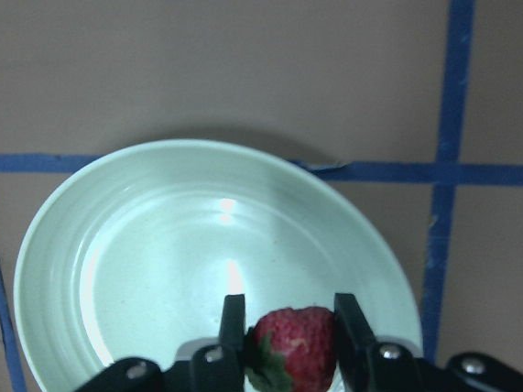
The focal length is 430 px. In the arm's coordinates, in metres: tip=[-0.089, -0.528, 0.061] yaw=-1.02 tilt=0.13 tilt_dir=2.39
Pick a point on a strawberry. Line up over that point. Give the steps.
Strawberry: at (290, 356)
Spot straight below the gripper: (290, 322)
Error right in the picture: about 0.002 m
Error up in the picture: about 0.003 m
Picture right, in the arm's axes = (cos(yaw), sin(yaw)) = (cos(-1.02), sin(-1.02)) = (0.523, -0.852)
Picture up, in the arm's axes = (-sin(yaw), cos(yaw)) = (0.852, 0.523)
Move = error right * picture right + error up * picture up = 0.002 * (0.523, -0.852) + 0.003 * (0.852, 0.523) = (0.004, 0.000) m
Goal = tip + move = (-0.089, -0.528) + (0.004, 0.000) = (-0.085, -0.528) m
Distance to move = sqrt(0.004^2 + 0.000^2) = 0.004 m
Lined up already (within 0.02 m)? 0.004 < 0.02, so yes
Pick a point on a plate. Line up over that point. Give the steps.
Plate: at (168, 226)
Spot straight below the gripper: (290, 322)
Error right in the picture: about -0.065 m
Error up in the picture: about 0.022 m
Picture right, in the arm's axes = (cos(yaw), sin(yaw)) = (cos(-1.02), sin(-1.02)) = (0.523, -0.852)
Picture up, in the arm's axes = (-sin(yaw), cos(yaw)) = (0.852, 0.523)
Move = error right * picture right + error up * picture up = -0.065 * (0.523, -0.852) + 0.022 * (0.852, 0.523) = (-0.015, 0.067) m
Goal = tip + move = (-0.089, -0.528) + (-0.015, 0.067) = (-0.104, -0.461) m
Distance to move = sqrt((-0.015)^2 + 0.067^2) = 0.069 m
Lined up already (within 0.02 m)? 0.069 >= 0.02, so no
